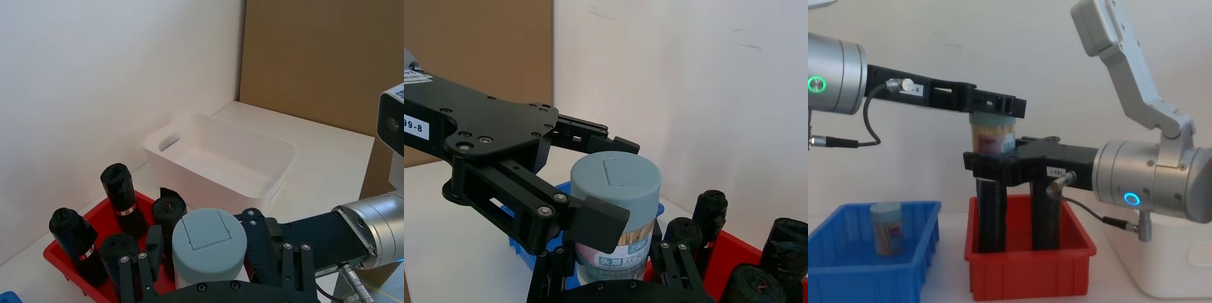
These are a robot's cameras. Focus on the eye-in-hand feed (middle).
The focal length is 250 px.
> What's the camera depth reading for the jar at 614,202? Report lengths in cm. Tell me briefly.
10.7 cm.
> Pixel 471,274 — depth? Report lengths in cm. Tell me briefly.
37.6 cm, roughly.
> Is it pixel 484,22 or pixel 792,133 that's farther from the camera? Answer in a sentence.
That would be pixel 484,22.
> Looking at this photo, what's the depth of pixel 528,54? Report lengths in cm. Tell me briefly.
Close to 73.0 cm.
> Could you figure out which of pixel 418,37 and pixel 581,49 is farther away? Answer in a sentence.
Pixel 581,49 is deeper.
